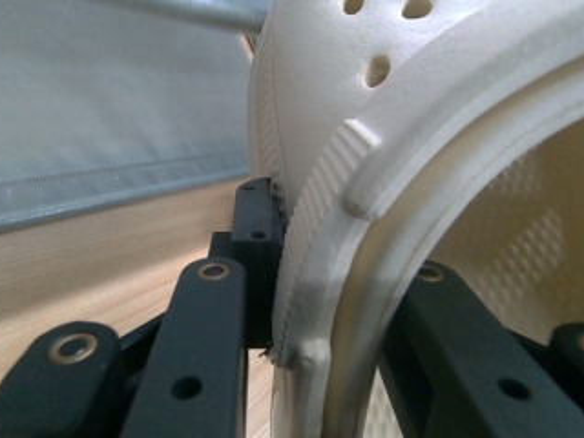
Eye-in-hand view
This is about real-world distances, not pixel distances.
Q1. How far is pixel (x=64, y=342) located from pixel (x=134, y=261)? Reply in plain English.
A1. The distance of pixel (x=64, y=342) from pixel (x=134, y=261) is about 25.2 cm.

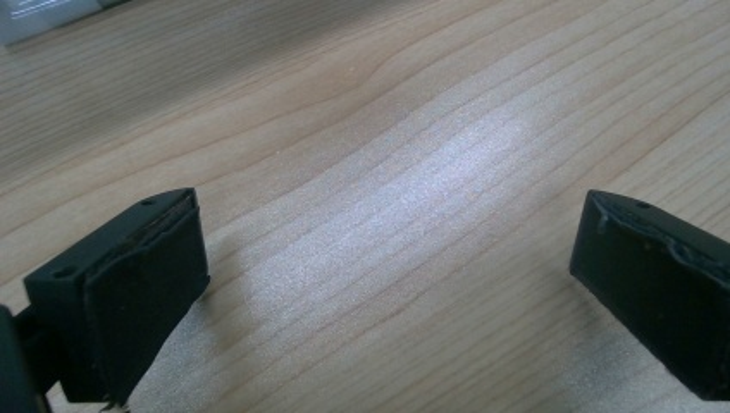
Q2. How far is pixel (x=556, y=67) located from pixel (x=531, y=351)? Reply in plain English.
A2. The distance of pixel (x=556, y=67) from pixel (x=531, y=351) is about 9.7 cm.

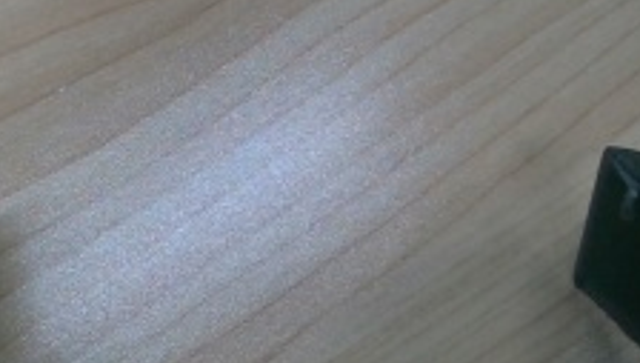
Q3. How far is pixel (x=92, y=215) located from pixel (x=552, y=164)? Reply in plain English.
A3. The distance of pixel (x=92, y=215) from pixel (x=552, y=164) is about 8.2 cm.

